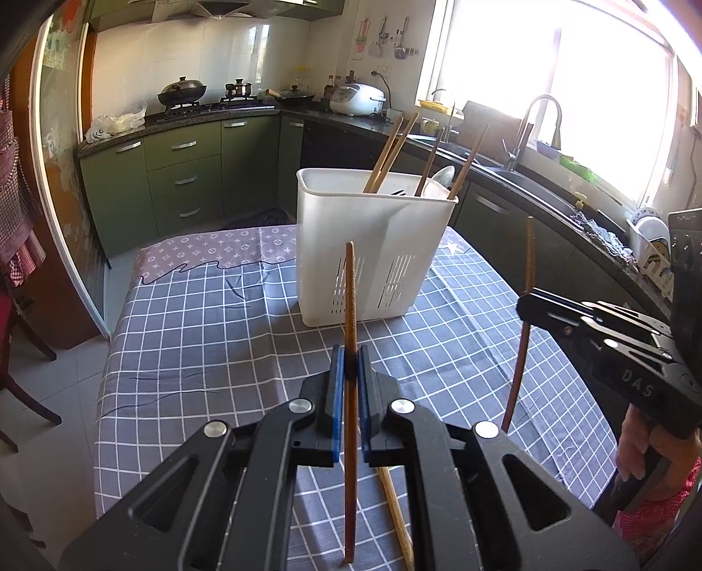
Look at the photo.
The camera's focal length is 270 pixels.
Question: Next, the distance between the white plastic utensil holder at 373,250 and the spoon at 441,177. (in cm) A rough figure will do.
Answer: 11

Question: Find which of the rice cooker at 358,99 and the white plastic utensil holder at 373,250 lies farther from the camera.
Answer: rice cooker

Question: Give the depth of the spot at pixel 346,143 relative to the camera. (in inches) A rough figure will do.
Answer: 44

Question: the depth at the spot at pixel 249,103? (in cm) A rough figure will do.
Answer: 140

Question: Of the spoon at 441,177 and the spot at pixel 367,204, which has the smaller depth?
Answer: spot at pixel 367,204

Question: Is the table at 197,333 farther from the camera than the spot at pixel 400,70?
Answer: No.

